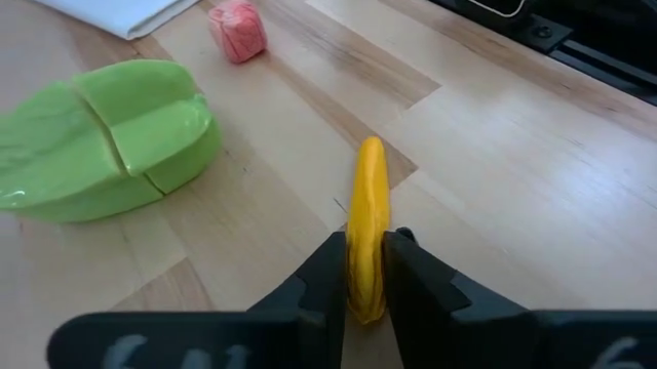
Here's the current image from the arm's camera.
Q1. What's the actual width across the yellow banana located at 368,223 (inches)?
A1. 0.5

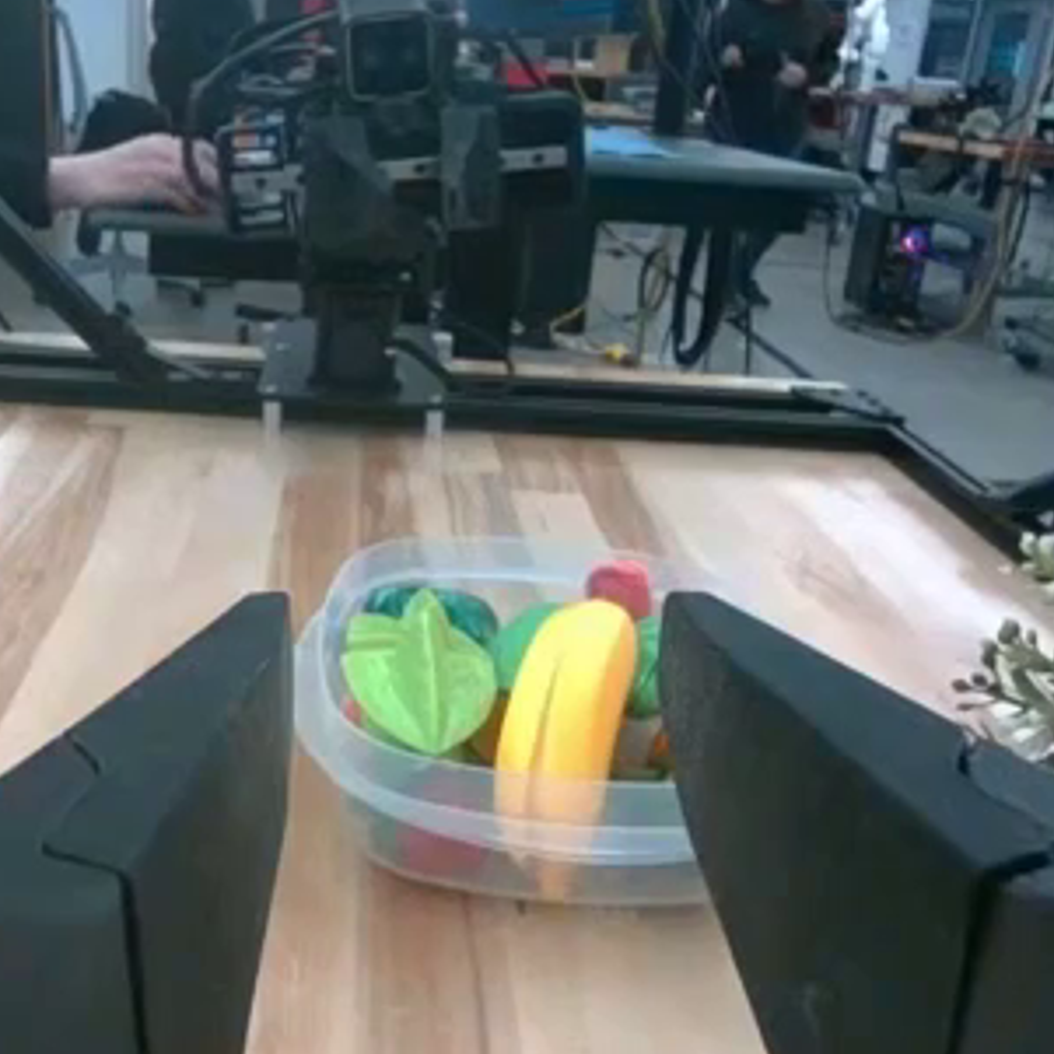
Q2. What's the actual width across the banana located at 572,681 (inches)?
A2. 1.3

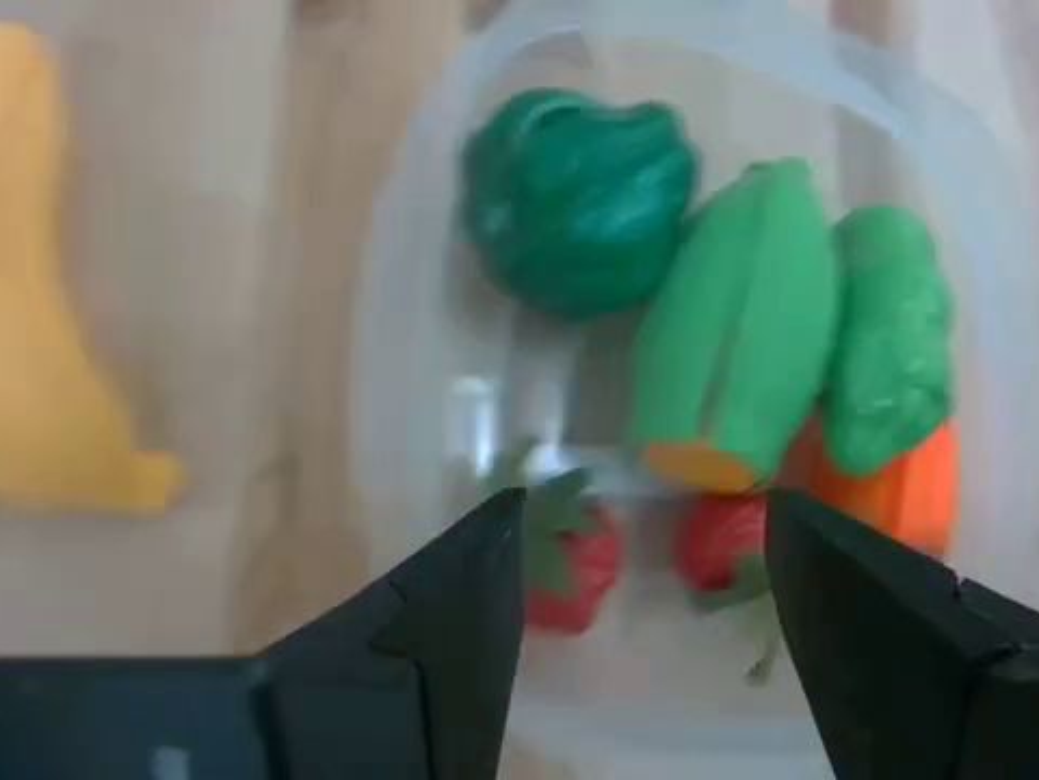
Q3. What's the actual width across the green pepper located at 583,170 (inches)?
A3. 1.8

